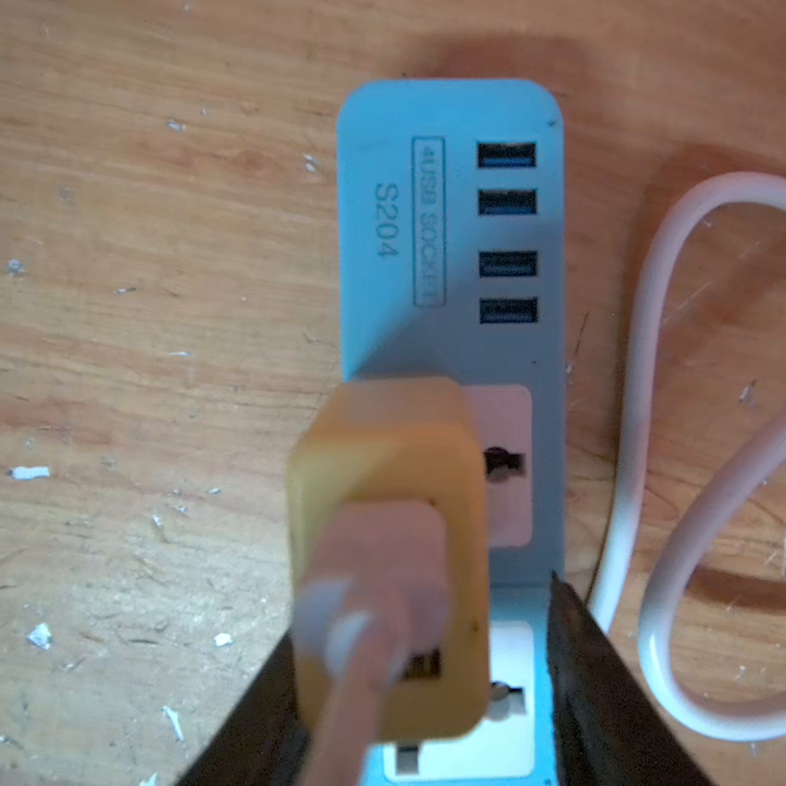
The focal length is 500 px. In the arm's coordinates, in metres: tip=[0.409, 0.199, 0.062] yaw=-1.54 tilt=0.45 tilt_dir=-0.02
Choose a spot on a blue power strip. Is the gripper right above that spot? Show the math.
Blue power strip: at (448, 150)
Where the gripper would land: (444, 520)
Offset right in the image ~ 0.000 m
Offset up in the image ~ 0.087 m
Image right, in the arm's axes = (cos(yaw), sin(yaw)) = (cos(-1.54), sin(-1.54)) = (0.031, -1.000)
Image up, in the arm's axes = (-sin(yaw), cos(yaw)) = (1.000, 0.031)
Move = offset right * image right + offset up * image up = 0.000 * (0.031, -1.000) + 0.087 * (1.000, 0.031) = (0.087, 0.003) m
Target = tip + move = (0.409, 0.199) + (0.087, 0.003) = (0.496, 0.202) m
Distance to move = sqrt(0.087**2 + 0.003**2) = 0.087 m
Lined up (within 0.02 m)? 0.087 >= 0.02, so no
